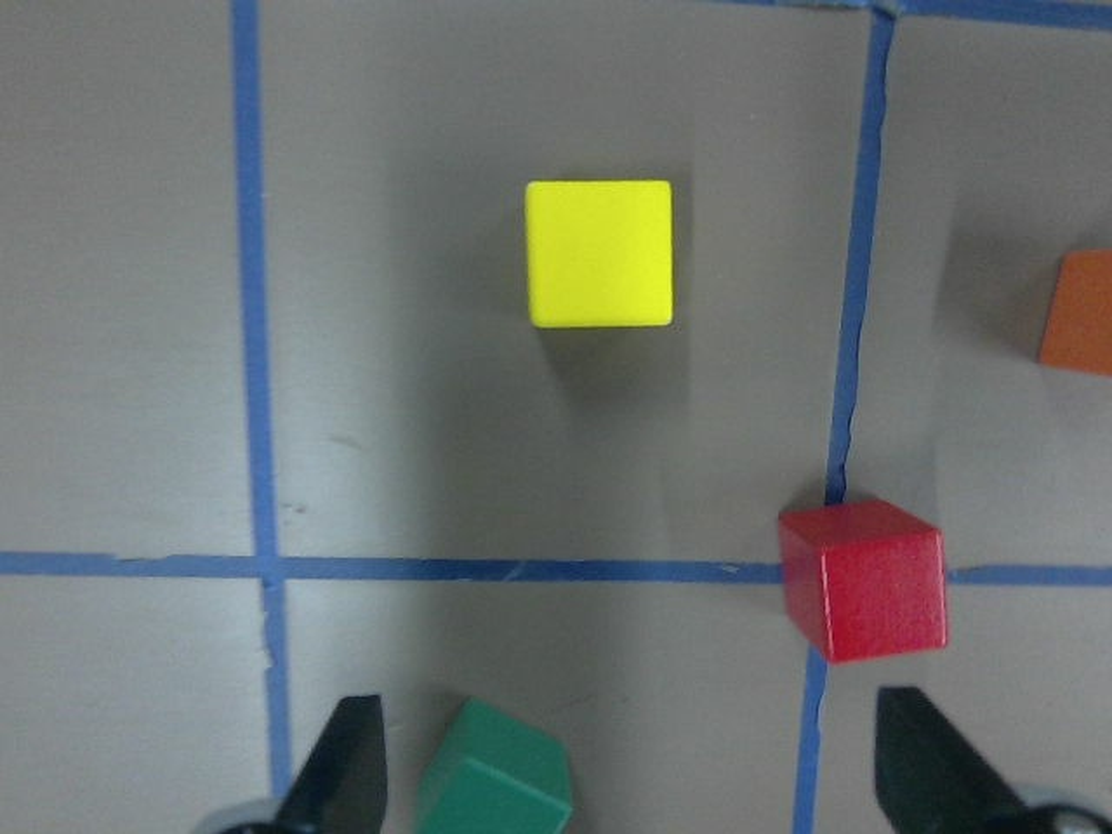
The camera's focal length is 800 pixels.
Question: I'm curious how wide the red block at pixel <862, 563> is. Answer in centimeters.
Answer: It's about 6.7 cm across.

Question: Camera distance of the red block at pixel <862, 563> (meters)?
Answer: It's 0.330 m away.

